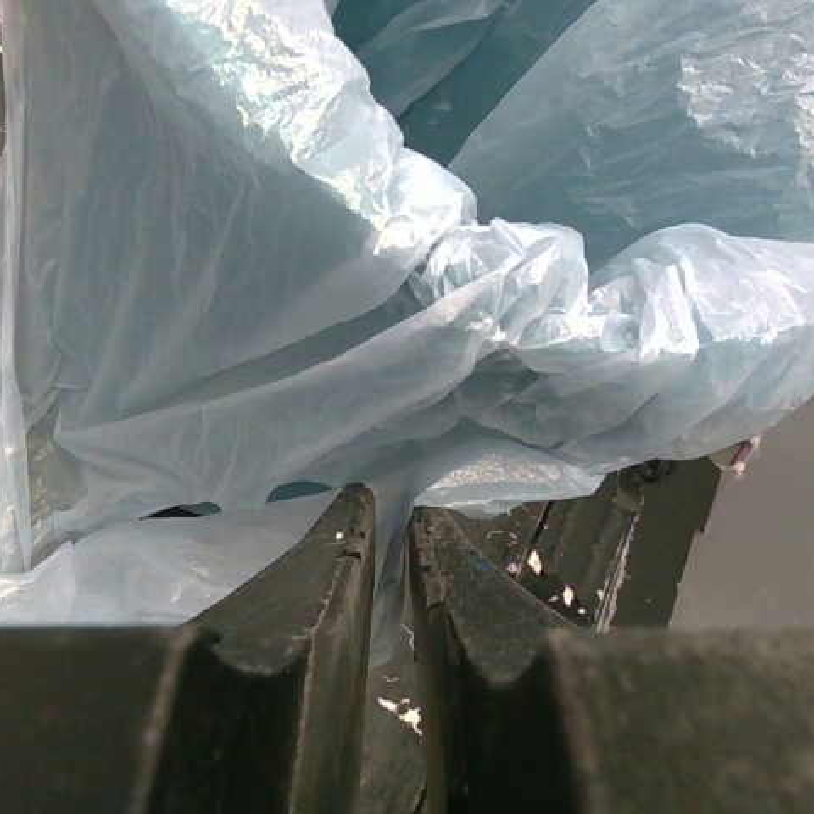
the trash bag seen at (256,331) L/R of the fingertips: left
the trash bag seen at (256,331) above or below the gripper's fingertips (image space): above
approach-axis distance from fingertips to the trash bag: 0.6 in
